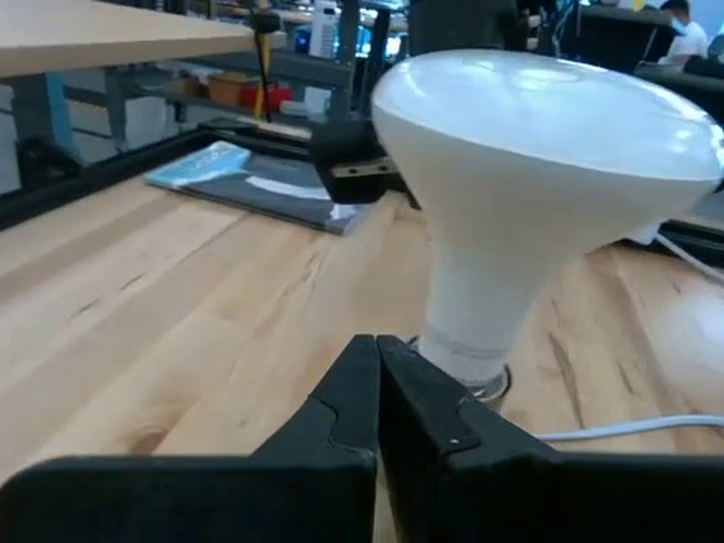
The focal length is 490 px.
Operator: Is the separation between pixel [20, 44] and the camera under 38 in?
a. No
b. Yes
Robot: b
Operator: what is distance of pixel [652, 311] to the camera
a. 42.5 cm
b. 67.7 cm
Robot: a
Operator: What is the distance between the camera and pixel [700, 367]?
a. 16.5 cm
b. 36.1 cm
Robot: b
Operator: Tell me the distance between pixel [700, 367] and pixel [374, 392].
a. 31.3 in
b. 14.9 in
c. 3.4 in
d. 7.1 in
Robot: b
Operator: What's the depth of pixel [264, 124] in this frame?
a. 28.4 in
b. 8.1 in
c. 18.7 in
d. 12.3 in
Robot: a
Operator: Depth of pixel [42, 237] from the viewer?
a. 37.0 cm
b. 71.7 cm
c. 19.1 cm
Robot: a
